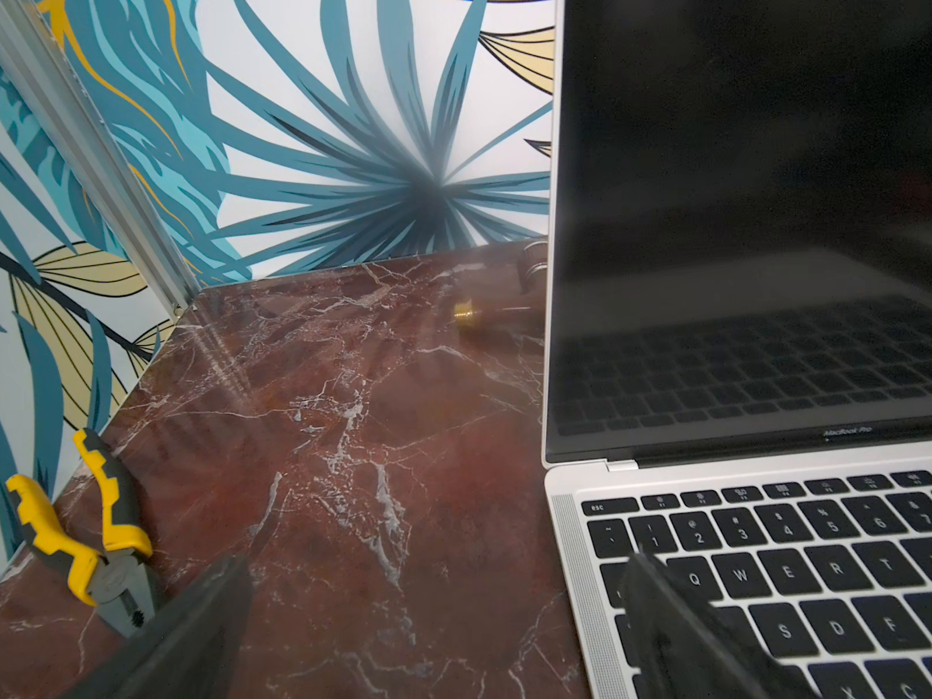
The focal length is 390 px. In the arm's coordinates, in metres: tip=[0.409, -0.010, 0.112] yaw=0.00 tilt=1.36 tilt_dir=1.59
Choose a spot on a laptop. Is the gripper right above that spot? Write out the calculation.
Laptop: at (770, 353)
Going straight down, the gripper lands at: (461, 686)
Gap right in the image ≈ 0.141 m
Gap up in the image ≈ 0.084 m
Image right, in the arm's axes = (cos(yaw), sin(yaw)) = (cos(0.00), sin(0.00)) = (1.000, 0.000)
Image up, in the arm's axes = (-sin(yaw), cos(yaw)) = (0.000, 1.000)
Move = gap right × image right + gap up × image up = 0.141 × (1.000, 0.000) + 0.084 × (0.000, 1.000) = (0.141, 0.084) m
New position = tip + move = (0.409, -0.010) + (0.141, 0.084) = (0.550, 0.074) m
Length of the move = √(0.141² + 0.084²) = 0.164 m
Lined up (within 0.02 m)? 0.164 ≥ 0.02, so no
